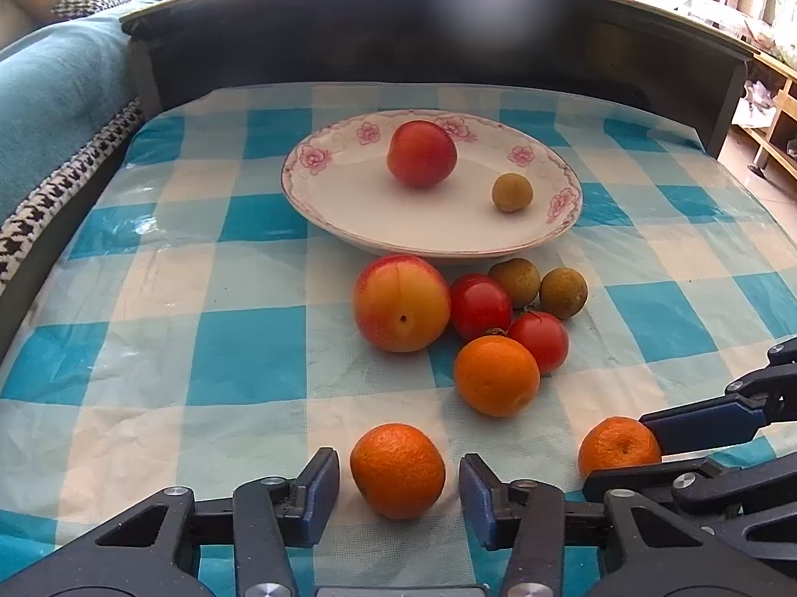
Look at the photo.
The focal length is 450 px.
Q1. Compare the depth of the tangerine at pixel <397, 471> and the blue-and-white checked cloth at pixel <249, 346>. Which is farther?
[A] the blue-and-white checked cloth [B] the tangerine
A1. A

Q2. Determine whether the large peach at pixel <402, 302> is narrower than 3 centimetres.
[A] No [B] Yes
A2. A

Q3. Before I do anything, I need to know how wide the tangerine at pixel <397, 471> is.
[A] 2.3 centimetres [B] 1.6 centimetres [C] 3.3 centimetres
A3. C

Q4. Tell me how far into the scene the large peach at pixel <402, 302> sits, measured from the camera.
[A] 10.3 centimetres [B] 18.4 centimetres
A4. B

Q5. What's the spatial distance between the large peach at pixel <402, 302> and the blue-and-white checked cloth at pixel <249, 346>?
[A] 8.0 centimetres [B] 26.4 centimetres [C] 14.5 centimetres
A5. A

